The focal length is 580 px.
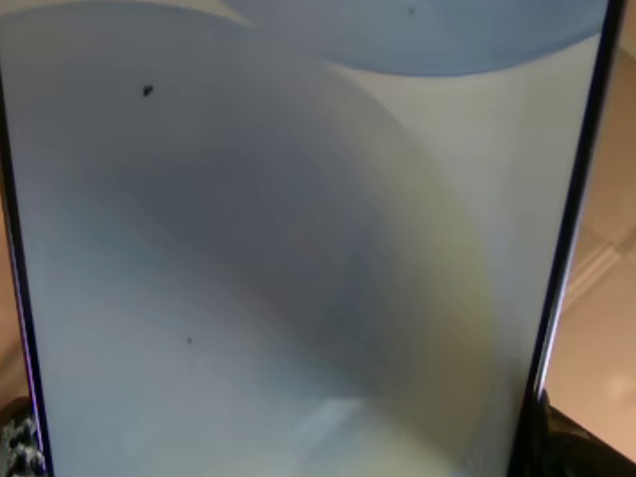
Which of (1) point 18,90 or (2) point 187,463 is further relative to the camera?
(2) point 187,463

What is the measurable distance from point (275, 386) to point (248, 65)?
47 millimetres

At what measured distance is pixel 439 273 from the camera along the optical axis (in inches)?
3.21

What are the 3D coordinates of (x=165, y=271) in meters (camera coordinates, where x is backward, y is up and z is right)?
(-0.080, -0.005, -0.021)

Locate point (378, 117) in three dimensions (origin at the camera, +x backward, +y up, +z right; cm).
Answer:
(-7.4, 1.5, 0.8)

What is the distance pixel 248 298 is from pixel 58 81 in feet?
0.124

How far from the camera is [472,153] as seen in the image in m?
0.076

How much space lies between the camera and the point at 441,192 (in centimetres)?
7.8

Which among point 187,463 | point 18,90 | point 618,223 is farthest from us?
point 618,223

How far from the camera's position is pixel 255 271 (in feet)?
0.265

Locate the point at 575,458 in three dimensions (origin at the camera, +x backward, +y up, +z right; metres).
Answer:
(-0.077, -0.028, 0.033)

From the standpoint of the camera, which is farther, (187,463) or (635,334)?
(635,334)

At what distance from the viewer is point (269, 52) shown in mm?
70

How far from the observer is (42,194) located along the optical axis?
0.075 meters

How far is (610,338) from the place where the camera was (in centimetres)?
89.3

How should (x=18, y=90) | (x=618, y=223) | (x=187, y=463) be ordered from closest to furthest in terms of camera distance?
(x=18, y=90) < (x=187, y=463) < (x=618, y=223)

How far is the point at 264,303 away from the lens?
0.083m

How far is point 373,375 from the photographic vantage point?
87 millimetres

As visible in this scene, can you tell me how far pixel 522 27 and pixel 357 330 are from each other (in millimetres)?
45

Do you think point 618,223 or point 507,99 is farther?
point 618,223

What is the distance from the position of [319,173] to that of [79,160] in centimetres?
3.1

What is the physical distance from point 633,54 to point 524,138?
877 millimetres
